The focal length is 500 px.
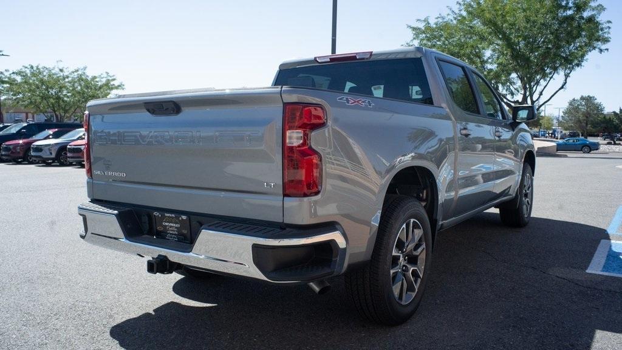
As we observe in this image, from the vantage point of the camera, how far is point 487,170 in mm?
4918

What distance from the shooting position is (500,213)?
661 cm

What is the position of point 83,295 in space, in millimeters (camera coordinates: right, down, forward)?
(-1784, 946, 3902)

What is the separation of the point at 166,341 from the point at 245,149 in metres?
1.35

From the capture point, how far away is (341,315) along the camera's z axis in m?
3.51

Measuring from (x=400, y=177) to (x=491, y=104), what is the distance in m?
2.17

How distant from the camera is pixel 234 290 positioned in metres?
4.07

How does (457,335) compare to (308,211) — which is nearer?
(308,211)

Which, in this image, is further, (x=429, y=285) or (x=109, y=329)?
(x=429, y=285)

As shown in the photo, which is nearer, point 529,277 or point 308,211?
point 308,211

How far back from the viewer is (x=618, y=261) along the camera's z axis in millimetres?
4980

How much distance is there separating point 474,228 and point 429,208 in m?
2.96

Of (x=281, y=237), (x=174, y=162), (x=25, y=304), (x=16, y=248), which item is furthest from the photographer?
(x=16, y=248)

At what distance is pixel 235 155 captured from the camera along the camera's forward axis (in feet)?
9.11

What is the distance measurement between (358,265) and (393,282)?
51 centimetres

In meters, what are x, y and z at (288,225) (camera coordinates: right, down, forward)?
(-0.12, 0.27, 2.65)

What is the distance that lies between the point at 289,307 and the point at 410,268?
3.09 feet

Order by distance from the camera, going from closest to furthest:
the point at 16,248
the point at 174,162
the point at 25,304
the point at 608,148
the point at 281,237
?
the point at 281,237, the point at 174,162, the point at 25,304, the point at 16,248, the point at 608,148

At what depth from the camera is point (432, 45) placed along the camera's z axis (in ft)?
108

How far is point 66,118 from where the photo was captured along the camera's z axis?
184 ft

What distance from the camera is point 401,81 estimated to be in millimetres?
4309

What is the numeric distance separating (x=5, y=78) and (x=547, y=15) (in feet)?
143

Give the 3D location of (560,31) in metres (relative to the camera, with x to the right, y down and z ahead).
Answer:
(14.66, -8.42, 29.17)
